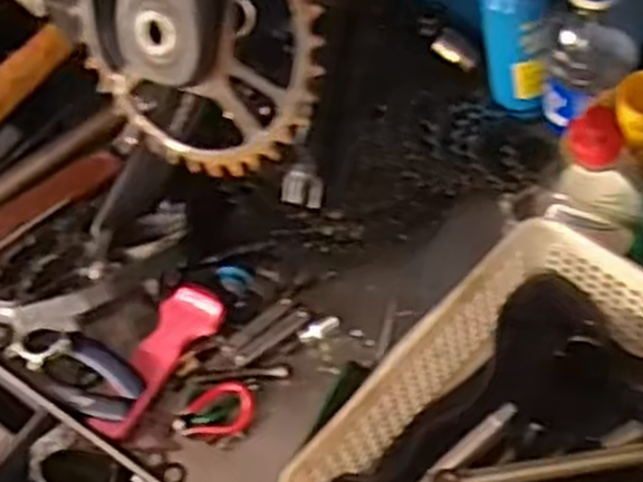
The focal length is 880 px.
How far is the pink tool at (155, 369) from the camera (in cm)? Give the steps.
Opposite edges: (211, 292), (95, 430)
Real span across the line of sight ~ 12.5 cm
Span in the image = sqrt((211 - 95)**2 + (430 - 292)**2) = 180 px
Distance = focal length * real span / span in the image = 880 * 12.5 / 180 = 61.1 cm
